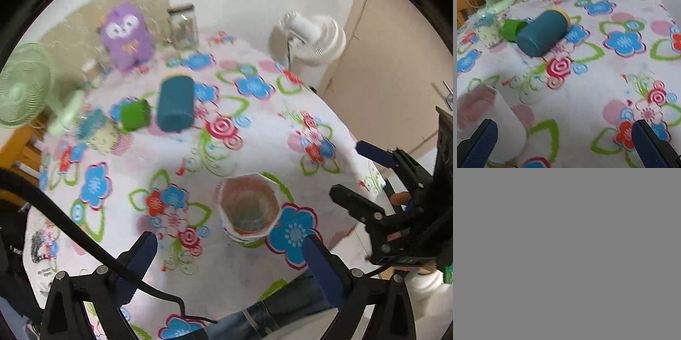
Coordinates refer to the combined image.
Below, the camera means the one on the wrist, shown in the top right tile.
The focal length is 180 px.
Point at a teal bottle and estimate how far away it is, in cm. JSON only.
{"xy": [540, 34], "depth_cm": 32.3}
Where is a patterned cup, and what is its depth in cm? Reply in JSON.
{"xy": [487, 31], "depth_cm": 38.4}
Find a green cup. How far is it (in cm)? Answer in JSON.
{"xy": [512, 30], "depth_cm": 37.2}
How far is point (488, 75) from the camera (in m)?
0.34
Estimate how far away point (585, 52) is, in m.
0.32
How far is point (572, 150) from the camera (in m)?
0.20
